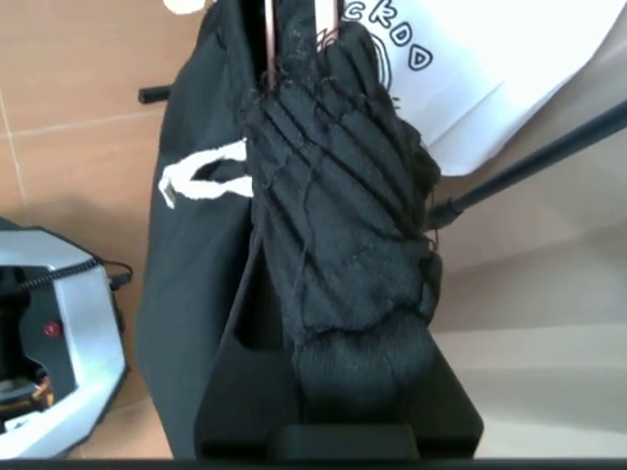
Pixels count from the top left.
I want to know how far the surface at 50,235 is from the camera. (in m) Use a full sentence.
The estimated depth of the surface at 50,235 from the camera is 0.875 meters.
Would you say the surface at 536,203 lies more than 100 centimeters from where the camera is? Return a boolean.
false
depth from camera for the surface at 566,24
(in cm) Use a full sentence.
The surface at 566,24 has a depth from the camera of 50.2 centimeters.
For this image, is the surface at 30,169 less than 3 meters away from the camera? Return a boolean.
true
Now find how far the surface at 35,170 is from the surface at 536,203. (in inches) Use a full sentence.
A straight line from the surface at 536,203 to the surface at 35,170 would be 48.2 inches long.
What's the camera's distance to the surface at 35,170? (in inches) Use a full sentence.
The camera sees the surface at 35,170 at a depth of 44.3 inches.
